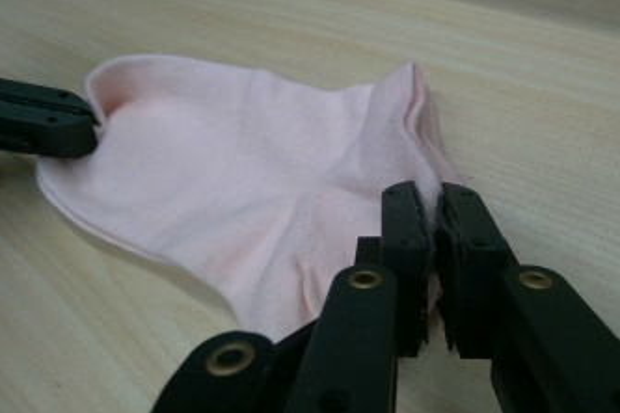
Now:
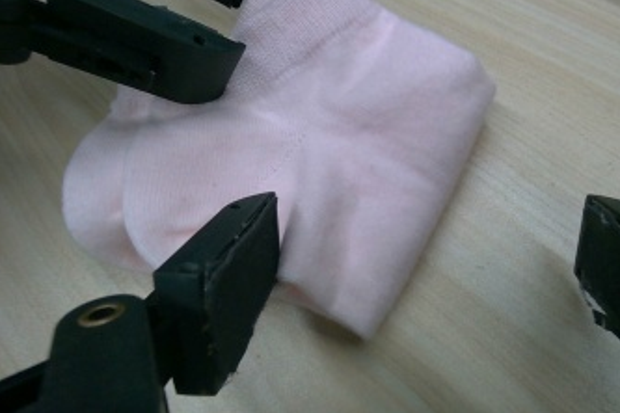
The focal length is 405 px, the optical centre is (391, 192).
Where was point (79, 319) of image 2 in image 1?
on the gripper
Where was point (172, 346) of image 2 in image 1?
on the gripper
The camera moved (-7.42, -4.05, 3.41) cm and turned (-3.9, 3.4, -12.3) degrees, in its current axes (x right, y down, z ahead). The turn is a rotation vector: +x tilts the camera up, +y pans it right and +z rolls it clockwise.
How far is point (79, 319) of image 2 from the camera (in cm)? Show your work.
In image 1: it moves with the camera, so can't triangulate
Depth: about 5.5 cm
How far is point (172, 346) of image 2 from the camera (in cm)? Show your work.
In image 1: it moves with the camera, so can't triangulate
Depth: about 5.9 cm
